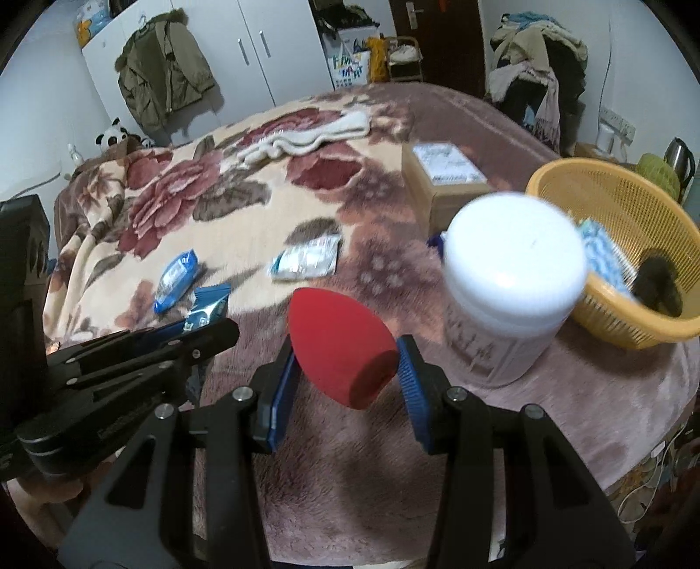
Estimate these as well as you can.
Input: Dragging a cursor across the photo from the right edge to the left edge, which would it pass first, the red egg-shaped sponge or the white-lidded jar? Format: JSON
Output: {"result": "the white-lidded jar"}
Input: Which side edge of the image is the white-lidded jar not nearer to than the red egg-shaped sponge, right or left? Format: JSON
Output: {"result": "left"}
